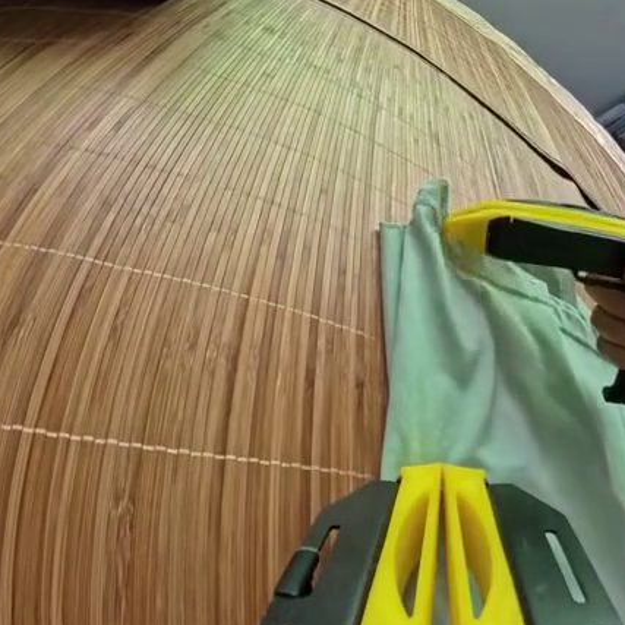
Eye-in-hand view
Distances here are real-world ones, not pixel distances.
The Euclidean distance from the point at (404, 243) to the point at (382, 616) measures 22 cm.
From where the picture was taken, the point at (281, 409) is about 18 cm away.
The point at (404, 243) has a depth from the camera of 26 cm.
